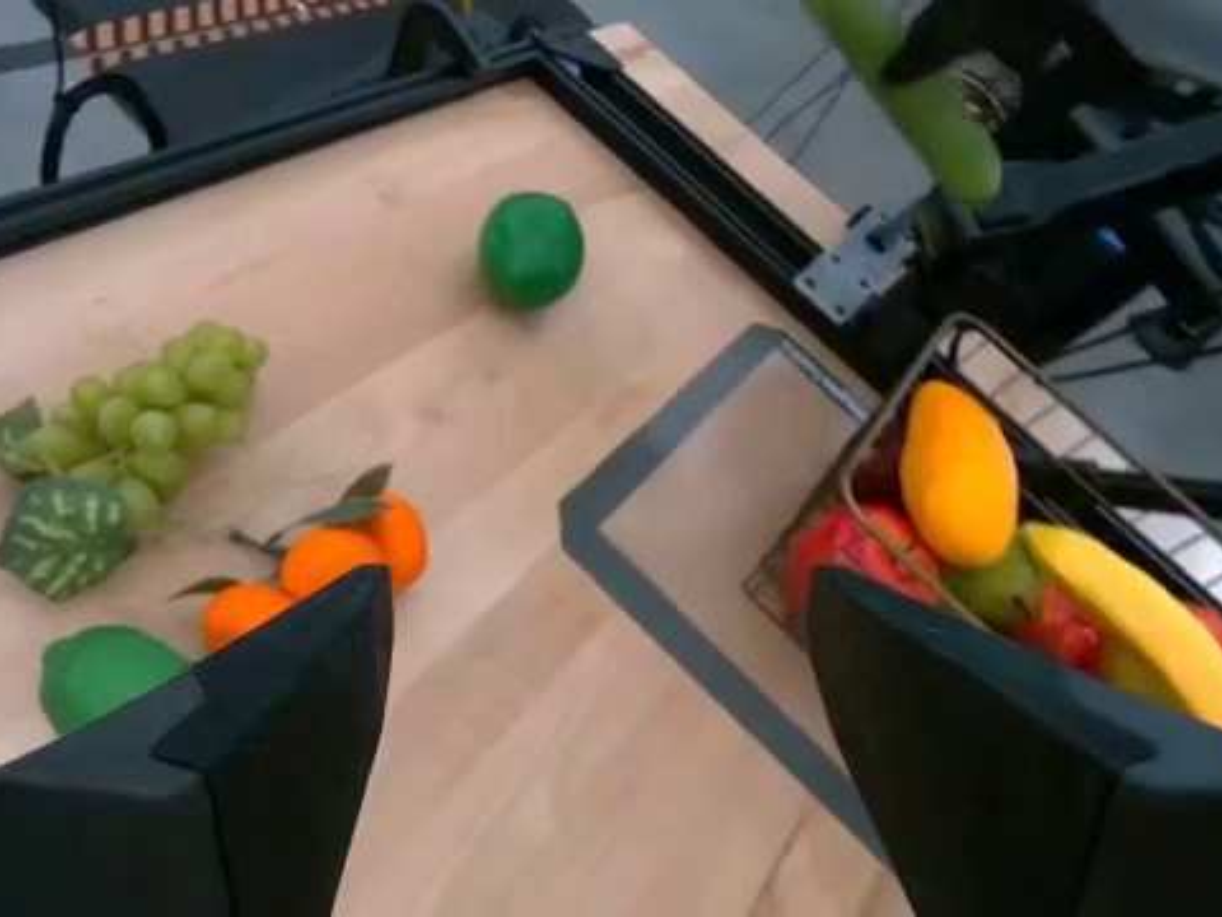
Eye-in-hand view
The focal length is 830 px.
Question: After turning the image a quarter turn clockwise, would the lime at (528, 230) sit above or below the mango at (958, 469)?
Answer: above

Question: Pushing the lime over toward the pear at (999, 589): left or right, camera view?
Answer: right

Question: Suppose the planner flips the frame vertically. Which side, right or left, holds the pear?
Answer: right

